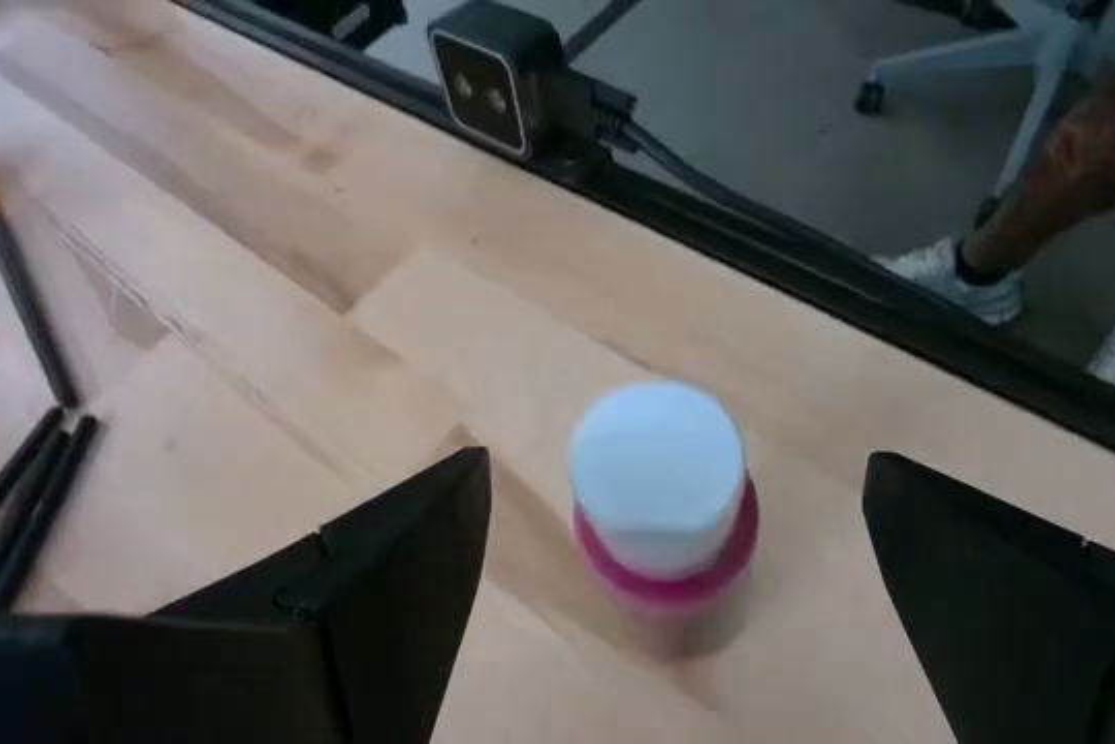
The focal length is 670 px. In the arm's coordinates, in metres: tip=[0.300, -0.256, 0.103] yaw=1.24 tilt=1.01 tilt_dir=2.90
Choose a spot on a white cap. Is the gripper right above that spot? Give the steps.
White cap: pixel (655, 437)
Where the gripper would land: (683, 494)
Gap right in the image ~ -0.004 m
Gap up in the image ~ 0.005 m
Image right, in the arm's axes = (cos(yaw), sin(yaw)) = (cos(1.24), sin(1.24)) = (0.325, 0.946)
Image up, in the arm's axes = (-sin(yaw), cos(yaw)) = (-0.946, 0.325)
Move = gap right * image right + gap up * image up = -0.004 * (0.325, 0.946) + 0.005 * (-0.946, 0.325) = (-0.006, -0.002) m
Target = tip + move = (0.300, -0.256) + (-0.006, -0.002) = (0.294, -0.258) m
Length of the move = sqrt((-0.006)**2 + (-0.002)**2) = 0.006 m
Lined up (within 0.02 m)? 0.006 < 0.02, so yes
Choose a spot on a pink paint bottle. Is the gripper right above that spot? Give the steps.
Pink paint bottle: pixel (665, 517)
Where the gripper would land: (683, 494)
Gap right in the image ~ -0.003 m
Gap up in the image ~ -0.007 m
Image right, in the arm's axes = (cos(yaw), sin(yaw)) = (cos(1.24), sin(1.24)) = (0.325, 0.946)
Image up, in the arm's axes = (-sin(yaw), cos(yaw)) = (-0.946, 0.325)
Move = gap right * image right + gap up * image up = -0.003 * (0.325, 0.946) + (-0.007) * (-0.946, 0.325) = (0.006, -0.005) m
Target = tip + move = (0.300, -0.256) + (0.006, -0.005) = (0.306, -0.261) m
Length of the move = sqrt(0.006**2 + (-0.005)**2) = 0.008 m
Lined up (within 0.02 m)? 0.008 < 0.02, so yes
